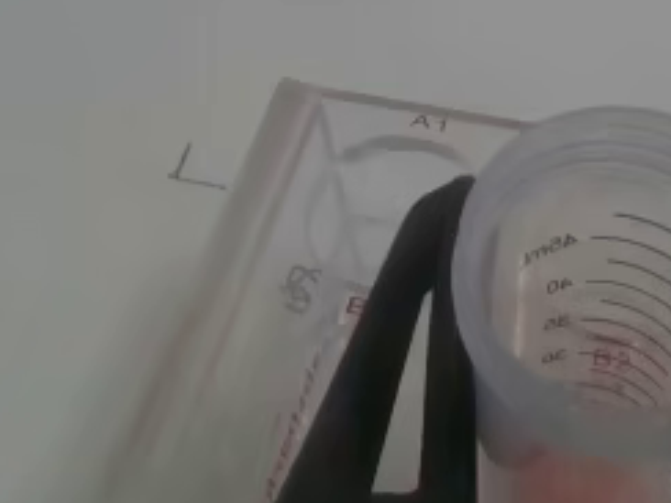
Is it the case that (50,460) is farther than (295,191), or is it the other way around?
(295,191)

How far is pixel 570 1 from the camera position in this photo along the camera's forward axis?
0.263m

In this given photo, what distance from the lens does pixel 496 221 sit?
0.314 feet

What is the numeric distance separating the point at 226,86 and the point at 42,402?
0.321 ft

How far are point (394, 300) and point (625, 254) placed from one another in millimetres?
30

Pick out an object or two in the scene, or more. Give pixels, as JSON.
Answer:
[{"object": "clear rack", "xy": [287, 289]}]

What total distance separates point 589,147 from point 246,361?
0.423 ft

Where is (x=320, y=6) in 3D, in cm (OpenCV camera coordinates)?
(-0.3, -7.3, 27.3)

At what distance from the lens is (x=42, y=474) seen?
0.204 m

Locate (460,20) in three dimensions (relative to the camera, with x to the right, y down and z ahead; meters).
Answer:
(0.038, -0.069, 0.264)

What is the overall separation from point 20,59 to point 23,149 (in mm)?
35

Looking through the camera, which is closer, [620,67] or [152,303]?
[152,303]

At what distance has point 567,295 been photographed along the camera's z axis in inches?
4.50

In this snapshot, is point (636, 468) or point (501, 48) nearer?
point (636, 468)

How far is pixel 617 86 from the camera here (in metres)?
0.242

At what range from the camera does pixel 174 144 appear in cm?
25.0

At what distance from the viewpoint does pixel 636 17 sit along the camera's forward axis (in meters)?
0.256

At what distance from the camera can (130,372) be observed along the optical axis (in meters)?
0.214
